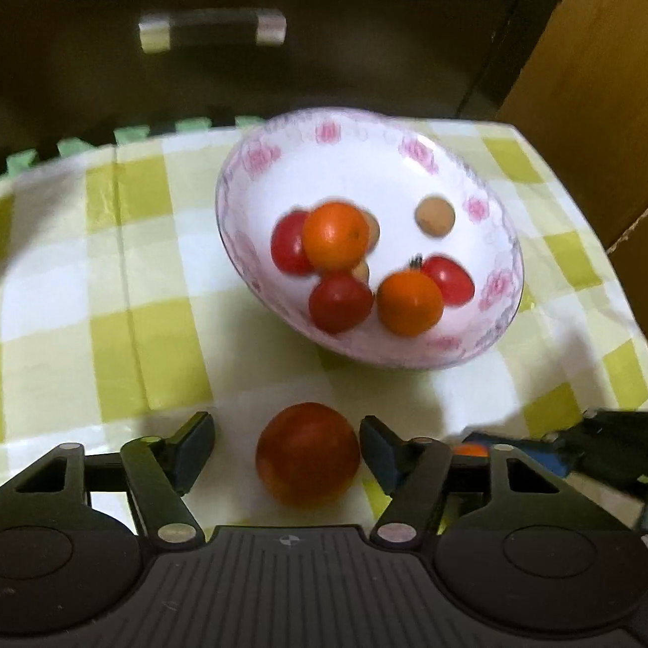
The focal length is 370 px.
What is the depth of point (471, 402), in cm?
19.0
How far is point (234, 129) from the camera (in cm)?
23.9
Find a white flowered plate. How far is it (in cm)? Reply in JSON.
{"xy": [302, 158], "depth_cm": 21.9}
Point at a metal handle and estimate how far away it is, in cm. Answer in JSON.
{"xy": [197, 28], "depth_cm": 16.0}
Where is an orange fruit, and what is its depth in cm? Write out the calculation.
Pixel: (410, 304)
Edge pixels: (398, 271), (419, 333)
Apparent span = √((419 − 398)² + (333 − 271)²) = 65 px
Real span ≈ 3.2 cm
Depth = focal length × real span / apparent span = 370 × 3.2 / 65 = 18.2 cm
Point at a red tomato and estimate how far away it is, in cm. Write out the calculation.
Pixel: (288, 255)
Edge pixels: (288, 214), (293, 274)
Apparent span = √((293 − 288)² + (274 − 214)²) = 60 px
Real span ≈ 3.0 cm
Depth = focal length × real span / apparent span = 370 × 3.0 / 60 = 18.5 cm
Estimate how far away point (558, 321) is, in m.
0.222
